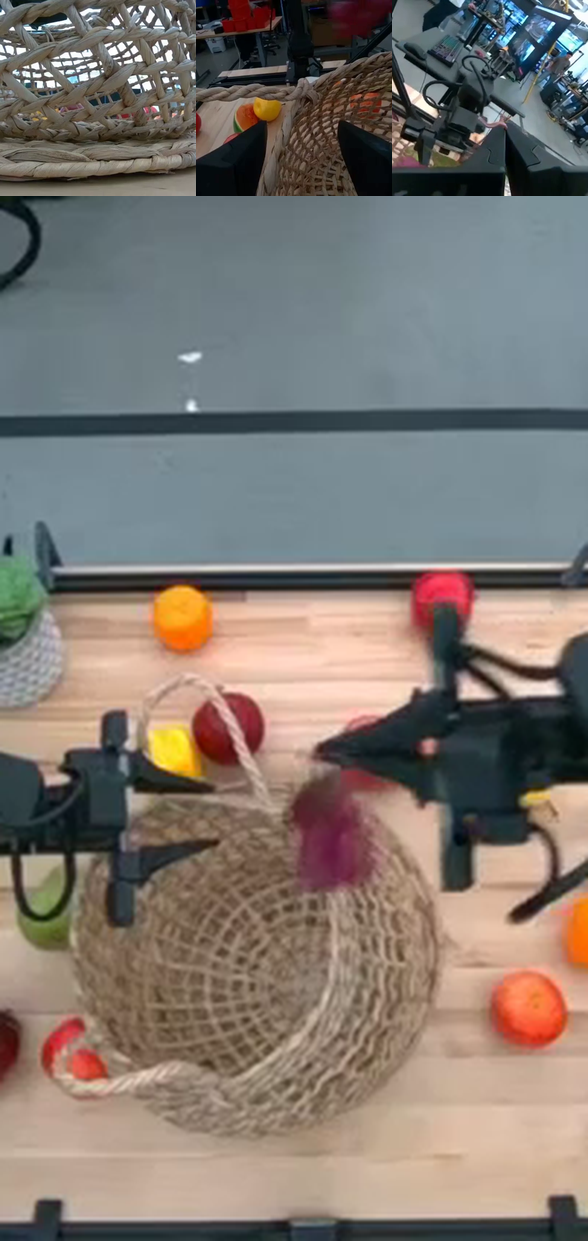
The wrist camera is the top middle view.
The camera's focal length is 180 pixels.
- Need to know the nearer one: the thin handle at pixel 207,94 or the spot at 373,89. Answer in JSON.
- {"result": "thin handle at pixel 207,94"}
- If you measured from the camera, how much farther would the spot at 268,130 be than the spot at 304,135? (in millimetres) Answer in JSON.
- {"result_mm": 172}
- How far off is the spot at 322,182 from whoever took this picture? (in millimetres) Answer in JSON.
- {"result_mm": 310}
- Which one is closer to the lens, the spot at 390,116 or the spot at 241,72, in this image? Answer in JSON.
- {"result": "spot at 390,116"}
